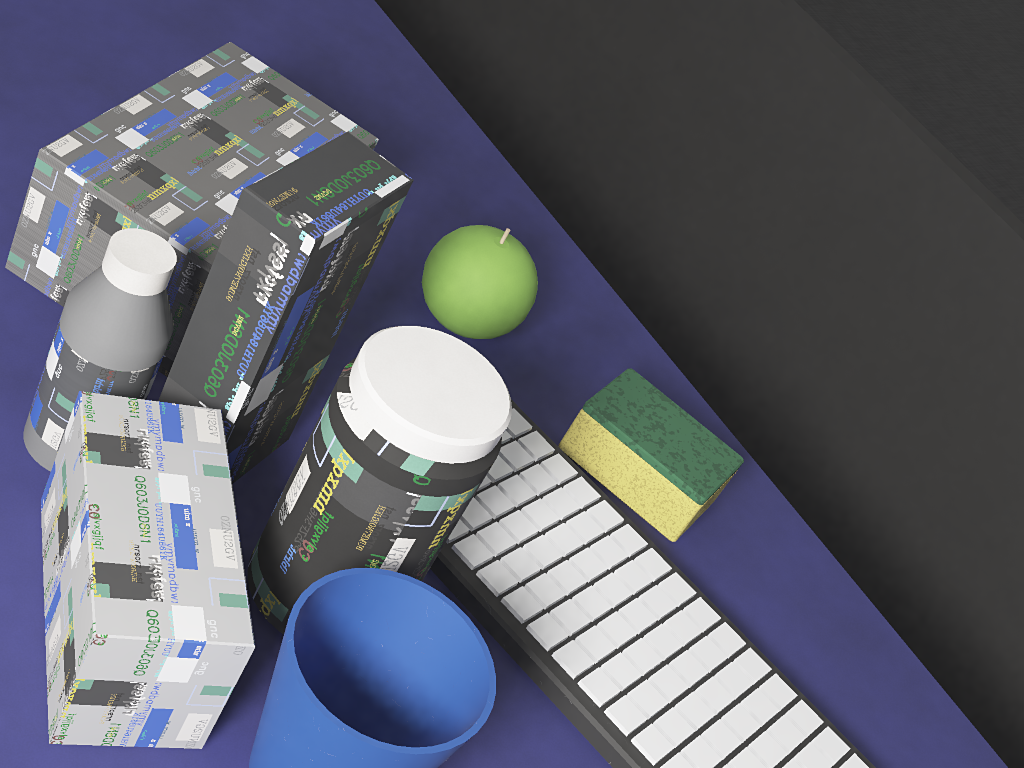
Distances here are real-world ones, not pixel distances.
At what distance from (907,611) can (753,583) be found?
0.359 metres

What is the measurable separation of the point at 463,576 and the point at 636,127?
66.4 centimetres

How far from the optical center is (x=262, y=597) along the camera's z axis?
0.731m

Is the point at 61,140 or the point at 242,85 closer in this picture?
the point at 61,140

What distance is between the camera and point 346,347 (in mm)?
906

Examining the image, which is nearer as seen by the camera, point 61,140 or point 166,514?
point 166,514

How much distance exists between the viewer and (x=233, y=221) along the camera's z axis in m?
0.675

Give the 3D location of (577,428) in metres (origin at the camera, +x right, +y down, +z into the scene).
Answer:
(0.038, 0.026, 0.907)

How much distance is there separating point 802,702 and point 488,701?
25.3 cm

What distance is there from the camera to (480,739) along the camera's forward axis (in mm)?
743

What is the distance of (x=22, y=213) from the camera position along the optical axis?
2.660 feet

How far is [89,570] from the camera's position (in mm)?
623

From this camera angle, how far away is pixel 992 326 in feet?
3.712

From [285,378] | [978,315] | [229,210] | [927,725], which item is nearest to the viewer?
[285,378]

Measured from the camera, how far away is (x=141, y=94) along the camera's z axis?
854mm

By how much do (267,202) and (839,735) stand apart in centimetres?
41.5

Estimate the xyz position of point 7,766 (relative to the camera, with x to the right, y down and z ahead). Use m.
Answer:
(-0.203, 0.154, 0.632)

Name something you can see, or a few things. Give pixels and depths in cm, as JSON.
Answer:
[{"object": "bottle", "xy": [105, 337], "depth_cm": 69.6}]
